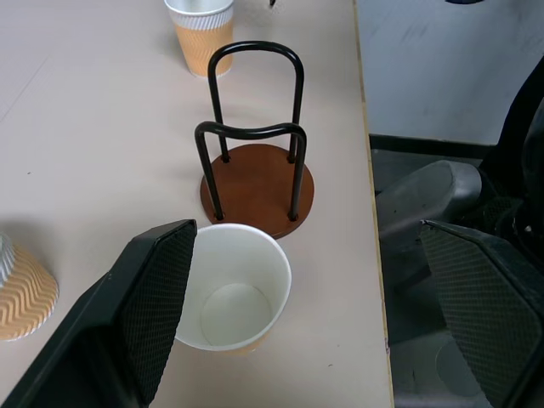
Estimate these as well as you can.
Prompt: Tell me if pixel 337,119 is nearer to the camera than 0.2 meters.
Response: no

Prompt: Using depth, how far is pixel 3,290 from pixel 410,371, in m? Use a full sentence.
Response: The Euclidean distance from pixel 3,290 to pixel 410,371 measures 0.397 meters.

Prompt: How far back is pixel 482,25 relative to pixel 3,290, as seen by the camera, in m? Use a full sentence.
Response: The depth of pixel 482,25 minus the depth of pixel 3,290 comes out to 0.576 meters.

